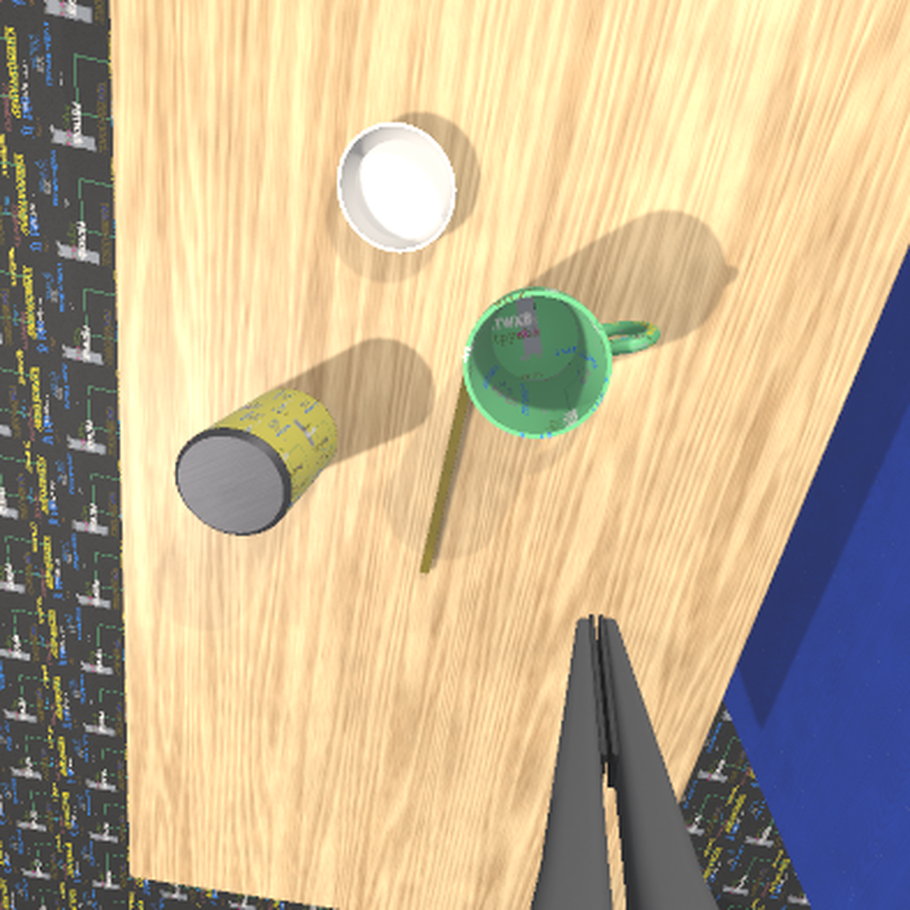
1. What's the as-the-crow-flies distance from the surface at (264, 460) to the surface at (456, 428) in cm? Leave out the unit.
14.9
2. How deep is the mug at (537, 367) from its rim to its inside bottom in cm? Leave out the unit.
10.8
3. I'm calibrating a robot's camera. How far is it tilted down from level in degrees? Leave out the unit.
69
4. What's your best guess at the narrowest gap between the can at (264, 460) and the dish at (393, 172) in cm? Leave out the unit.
12.5
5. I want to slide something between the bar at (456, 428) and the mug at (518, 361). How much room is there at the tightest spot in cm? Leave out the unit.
1.3
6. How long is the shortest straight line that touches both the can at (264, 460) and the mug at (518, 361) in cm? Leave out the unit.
12.6
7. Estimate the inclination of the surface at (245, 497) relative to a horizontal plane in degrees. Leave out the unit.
0
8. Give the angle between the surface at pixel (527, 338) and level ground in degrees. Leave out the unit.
0
